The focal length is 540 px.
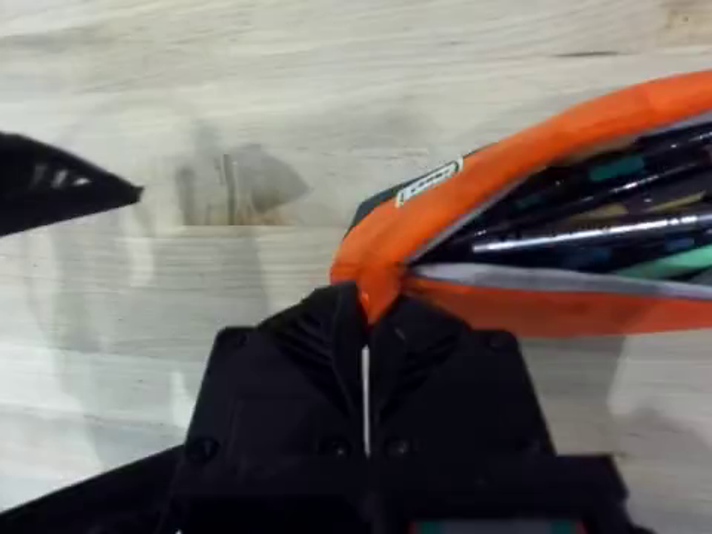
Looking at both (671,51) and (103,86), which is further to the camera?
(103,86)

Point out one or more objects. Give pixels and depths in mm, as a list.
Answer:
- bag [579, 223]: 249 mm
- pens [623, 223]: 242 mm

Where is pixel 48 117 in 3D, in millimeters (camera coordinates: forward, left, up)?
(388, 220, 107)

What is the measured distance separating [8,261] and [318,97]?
27.0 centimetres

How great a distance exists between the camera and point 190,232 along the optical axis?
359 mm

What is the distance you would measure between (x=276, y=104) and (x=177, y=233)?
0.356 ft

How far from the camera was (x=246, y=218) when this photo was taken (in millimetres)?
345

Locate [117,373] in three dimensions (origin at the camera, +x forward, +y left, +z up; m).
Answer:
(0.384, 0.167, -0.075)

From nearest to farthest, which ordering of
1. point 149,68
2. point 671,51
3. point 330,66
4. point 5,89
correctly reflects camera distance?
point 671,51, point 330,66, point 149,68, point 5,89

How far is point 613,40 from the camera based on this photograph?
0.275 metres

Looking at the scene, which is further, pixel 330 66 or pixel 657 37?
pixel 330 66

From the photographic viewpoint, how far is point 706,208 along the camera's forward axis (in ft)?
0.765

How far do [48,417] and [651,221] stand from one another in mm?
417

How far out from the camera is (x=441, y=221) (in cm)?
20.8

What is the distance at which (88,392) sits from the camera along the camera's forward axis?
393 mm

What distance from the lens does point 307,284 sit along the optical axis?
33.6 centimetres

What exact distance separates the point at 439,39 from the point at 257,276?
17.9cm

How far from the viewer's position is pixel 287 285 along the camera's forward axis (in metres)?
0.340
